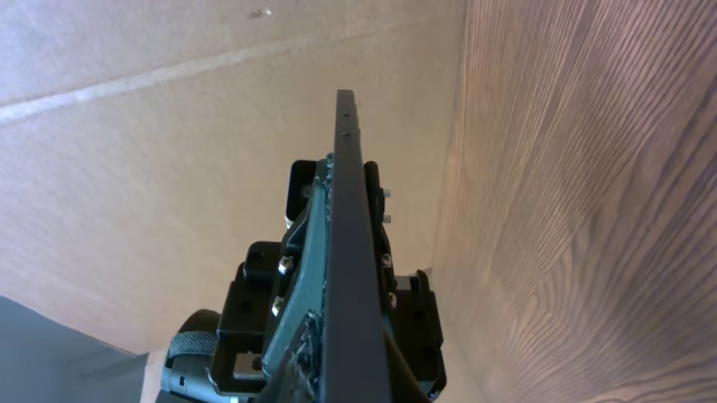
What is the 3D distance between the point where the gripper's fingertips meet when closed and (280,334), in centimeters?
4.4

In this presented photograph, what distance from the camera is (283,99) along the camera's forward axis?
44.3 centimetres

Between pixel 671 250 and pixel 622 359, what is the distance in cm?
14.7

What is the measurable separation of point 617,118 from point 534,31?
0.363 feet

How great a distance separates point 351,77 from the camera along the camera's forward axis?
44.6 cm

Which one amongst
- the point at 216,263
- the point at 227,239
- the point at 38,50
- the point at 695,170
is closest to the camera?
the point at 695,170

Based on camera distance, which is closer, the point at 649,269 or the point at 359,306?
the point at 359,306

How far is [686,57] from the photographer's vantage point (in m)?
0.212

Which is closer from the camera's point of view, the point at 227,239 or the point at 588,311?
the point at 588,311

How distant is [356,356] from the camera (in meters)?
0.062

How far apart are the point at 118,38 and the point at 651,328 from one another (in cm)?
54.0

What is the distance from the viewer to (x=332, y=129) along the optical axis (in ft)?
1.637

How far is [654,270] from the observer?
0.912 feet

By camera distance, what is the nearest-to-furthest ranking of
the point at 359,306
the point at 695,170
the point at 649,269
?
1. the point at 359,306
2. the point at 695,170
3. the point at 649,269

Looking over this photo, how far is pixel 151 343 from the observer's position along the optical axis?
2.728 ft

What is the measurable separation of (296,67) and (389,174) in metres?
0.251

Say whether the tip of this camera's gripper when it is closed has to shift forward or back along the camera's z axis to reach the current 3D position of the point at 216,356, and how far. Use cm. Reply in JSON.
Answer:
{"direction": "forward", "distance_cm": 6.0}

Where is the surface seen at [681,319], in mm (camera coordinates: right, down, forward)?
(243, 89, 268)

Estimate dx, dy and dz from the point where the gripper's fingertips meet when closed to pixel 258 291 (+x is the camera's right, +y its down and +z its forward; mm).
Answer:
(-47, 10, 83)

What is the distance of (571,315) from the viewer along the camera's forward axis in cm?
40.3

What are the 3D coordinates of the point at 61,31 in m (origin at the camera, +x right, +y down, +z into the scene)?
(-0.265, -0.152, 0.325)

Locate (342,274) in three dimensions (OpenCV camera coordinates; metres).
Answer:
(-0.003, 0.016, 0.078)

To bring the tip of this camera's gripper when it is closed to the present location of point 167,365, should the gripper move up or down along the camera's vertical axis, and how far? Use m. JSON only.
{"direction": "down", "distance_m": 0.065}

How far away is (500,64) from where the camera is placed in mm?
390

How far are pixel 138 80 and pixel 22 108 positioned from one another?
115mm

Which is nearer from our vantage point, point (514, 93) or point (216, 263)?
point (514, 93)

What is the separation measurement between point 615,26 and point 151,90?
42.1 cm
